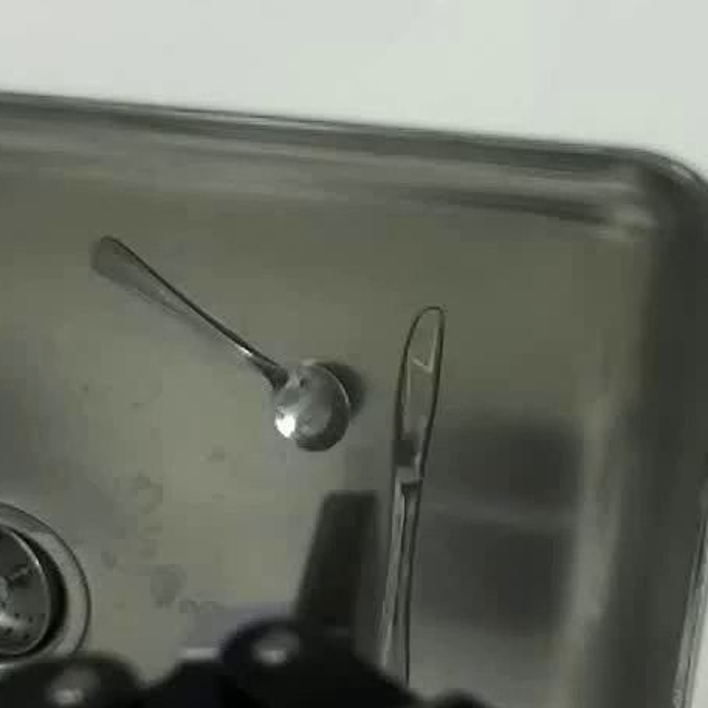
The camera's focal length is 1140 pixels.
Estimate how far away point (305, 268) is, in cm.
56.6
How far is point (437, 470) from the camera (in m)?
0.59
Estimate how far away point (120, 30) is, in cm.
40.0
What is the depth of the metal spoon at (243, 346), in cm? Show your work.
Real size ≈ 14.4 cm
Edge pixels: (126, 244), (341, 433)
Apparent size = √((341 − 126)² + (433 − 244)²) = 286 px
Distance = focal length × real size ÷ apparent size = 1140 × 14.4 ÷ 286 = 57.4 cm
